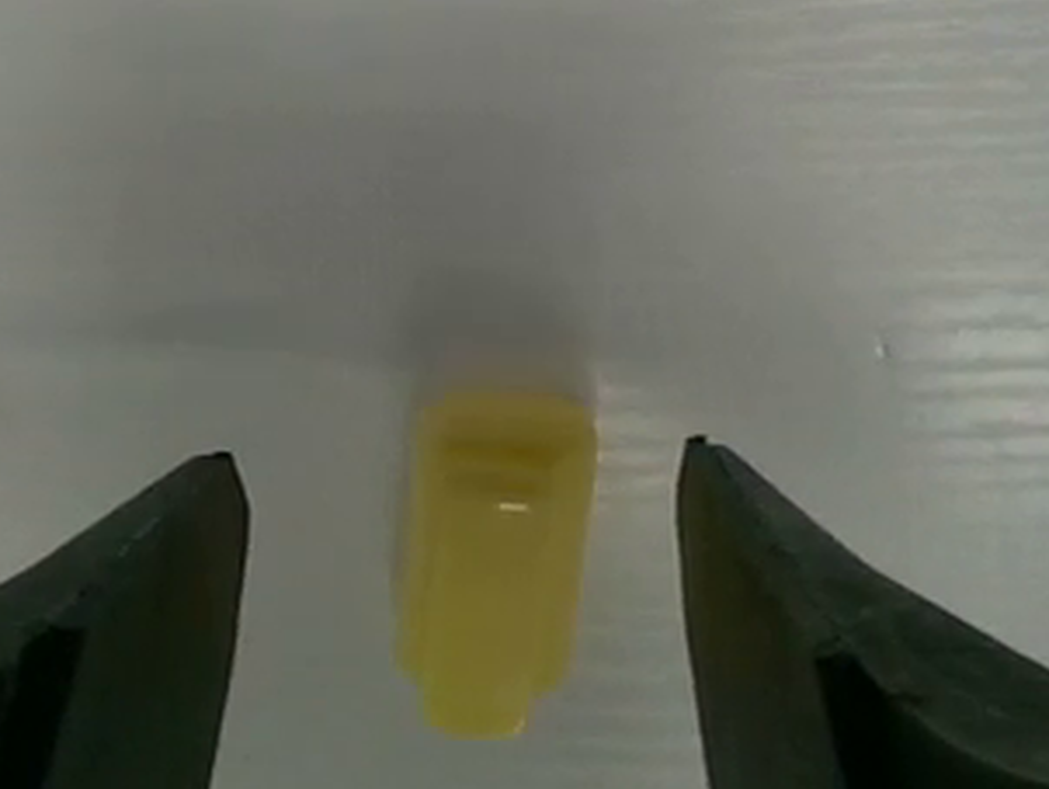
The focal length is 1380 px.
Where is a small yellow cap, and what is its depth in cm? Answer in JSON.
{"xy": [494, 557], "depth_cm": 17.5}
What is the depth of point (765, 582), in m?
0.104
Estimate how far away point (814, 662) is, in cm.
8.9
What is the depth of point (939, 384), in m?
0.181
